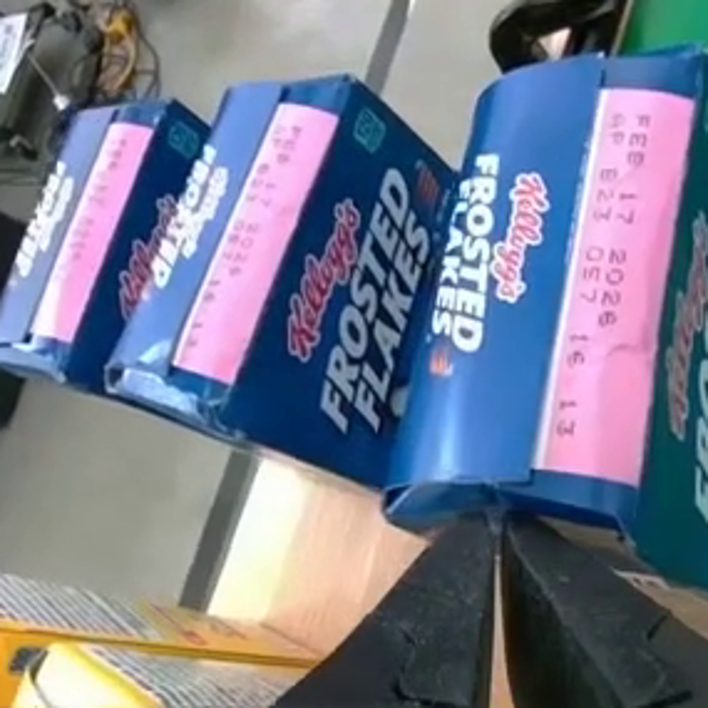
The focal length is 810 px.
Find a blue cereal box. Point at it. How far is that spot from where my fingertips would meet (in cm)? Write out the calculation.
Where the fingertips would meet: pixel (496, 546), depth ≈ 11.0 cm
Blue cereal box: pixel (262, 356), depth ≈ 14.9 cm
Forward = object depth − fingertip depth = 14.9 − 11.0 = 3.9 cm
Right of the fingertips ≈ -4.0 cm
Down from the fingertips ≈ -2.8 cm
Distance = √(forward² + right² + down²) = √(3.9² + (-4.0)² + (-2.8)²) = 6.2 cm
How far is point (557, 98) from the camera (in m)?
0.117
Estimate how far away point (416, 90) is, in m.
1.815
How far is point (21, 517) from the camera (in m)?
2.197
